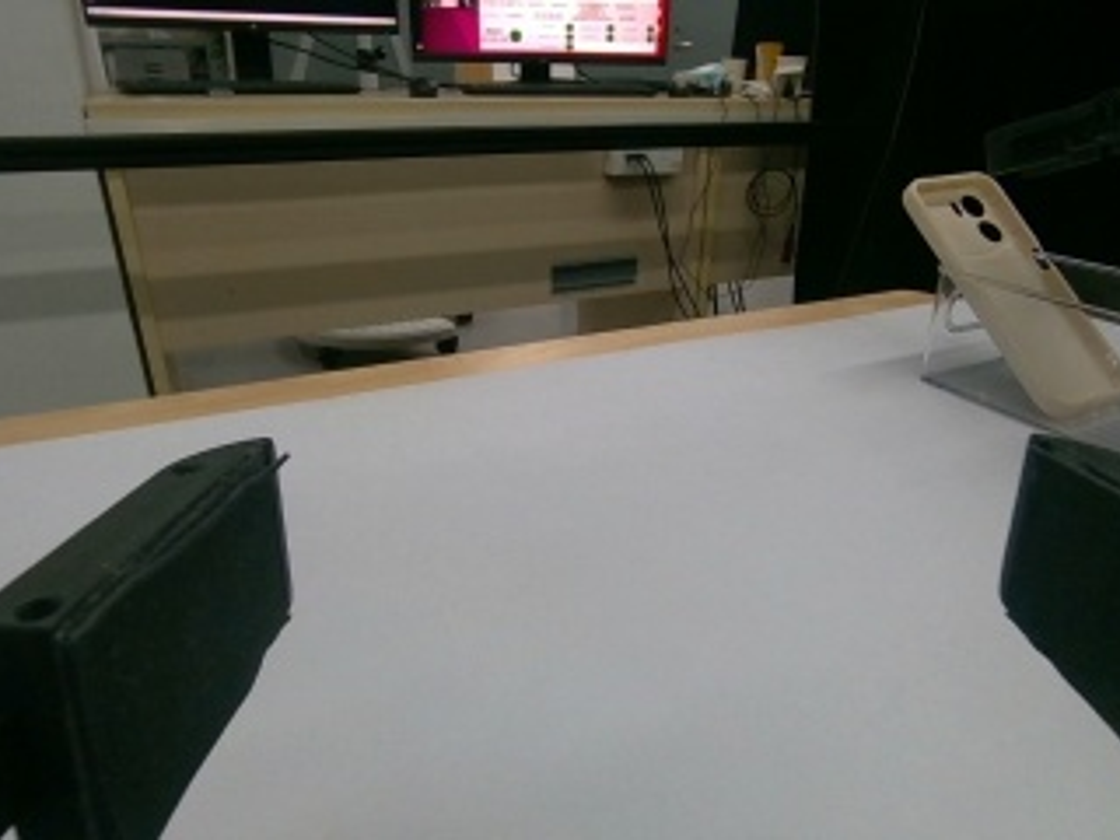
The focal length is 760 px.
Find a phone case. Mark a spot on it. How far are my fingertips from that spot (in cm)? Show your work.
Where the fingertips would meet: at (625, 469), depth ≈ 11.4 cm
Phone case: at (1072, 376), depth ≈ 42.0 cm
Forward = object depth − fingertip depth = 42.0 − 11.4 = 30.6 cm
Right of the fingertips ≈ 27.5 cm
Down from the fingertips ≈ -3.2 cm
Distance = √(forward² + right² + down²) = √(30.6² + 27.5² + (-3.2)²) = 41.3 cm
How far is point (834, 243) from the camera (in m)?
1.520
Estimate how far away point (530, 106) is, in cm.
143.8
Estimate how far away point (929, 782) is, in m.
0.207
